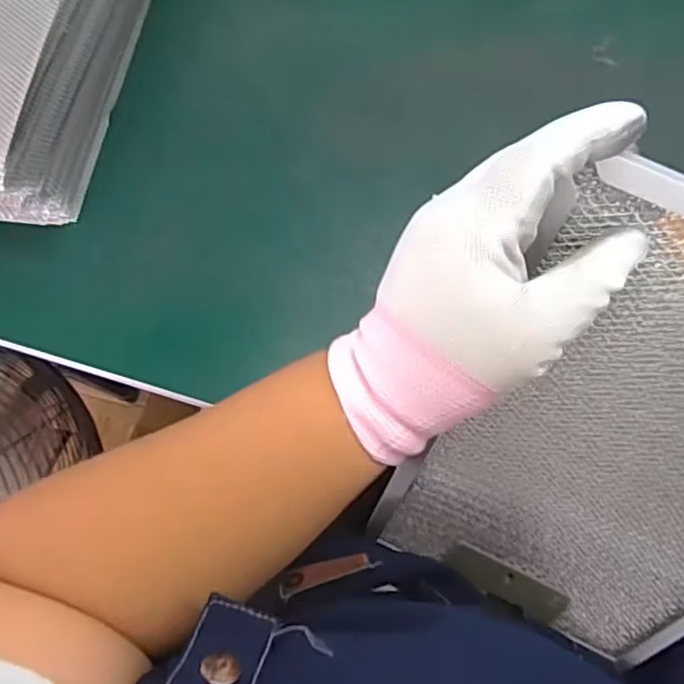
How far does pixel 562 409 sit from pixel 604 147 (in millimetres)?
153

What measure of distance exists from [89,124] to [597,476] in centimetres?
44.8

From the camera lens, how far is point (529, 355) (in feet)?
0.764

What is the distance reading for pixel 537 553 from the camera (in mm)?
419

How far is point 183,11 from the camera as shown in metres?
0.542

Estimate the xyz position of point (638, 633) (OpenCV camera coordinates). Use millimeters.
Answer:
(198, 193, 422)

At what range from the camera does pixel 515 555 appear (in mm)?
430

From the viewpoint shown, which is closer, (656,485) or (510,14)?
(656,485)

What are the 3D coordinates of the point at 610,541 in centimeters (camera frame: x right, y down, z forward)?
(16.5, 12.1, 38.4)

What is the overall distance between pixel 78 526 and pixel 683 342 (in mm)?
269

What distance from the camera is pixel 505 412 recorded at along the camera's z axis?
336mm

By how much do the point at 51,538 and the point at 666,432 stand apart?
28.4 cm

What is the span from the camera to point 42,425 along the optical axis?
0.785 meters

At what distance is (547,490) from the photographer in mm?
374

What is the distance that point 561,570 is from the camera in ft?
1.373

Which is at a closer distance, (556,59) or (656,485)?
(656,485)

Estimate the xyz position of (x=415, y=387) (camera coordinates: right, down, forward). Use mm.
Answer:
(29, 17, 240)

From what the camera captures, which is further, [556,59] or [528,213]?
[556,59]

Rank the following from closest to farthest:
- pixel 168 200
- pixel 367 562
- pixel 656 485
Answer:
1. pixel 656 485
2. pixel 367 562
3. pixel 168 200

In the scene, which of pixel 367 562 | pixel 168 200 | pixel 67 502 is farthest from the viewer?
pixel 168 200

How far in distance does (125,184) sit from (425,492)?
1.076ft

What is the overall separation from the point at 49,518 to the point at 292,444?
0.343ft

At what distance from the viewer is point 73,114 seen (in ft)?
1.560
